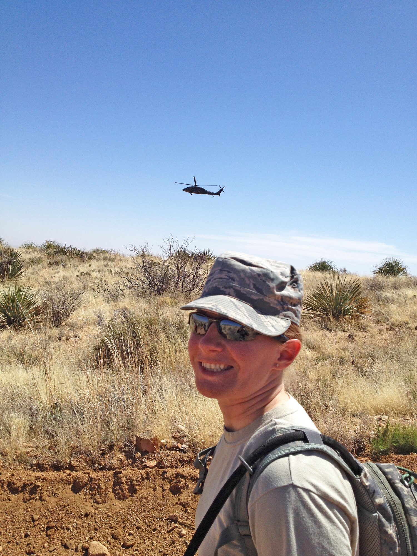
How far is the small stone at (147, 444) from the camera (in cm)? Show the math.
Edge pixels: (135, 443), (159, 443)
Physical size ≈ 24.5 cm
Size in the image = 159 - 135 = 24 px
Focal length ≈ 380 px
Depth = focal length · physical size / size in the image = 380 · 24.5 / 24 = 387.9 cm
